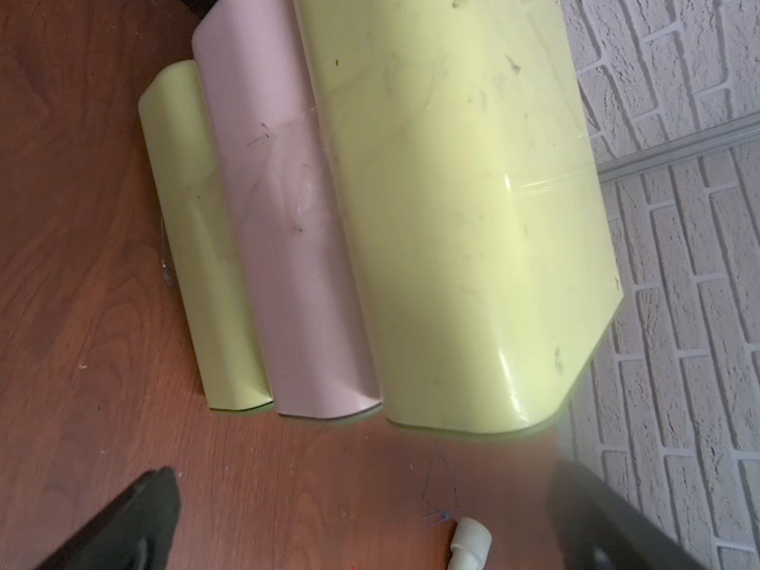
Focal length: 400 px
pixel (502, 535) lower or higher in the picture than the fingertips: Lower.
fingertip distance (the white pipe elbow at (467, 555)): 41.5 centimeters.
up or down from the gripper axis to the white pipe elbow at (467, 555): Down.
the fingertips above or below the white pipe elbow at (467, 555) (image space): Above.
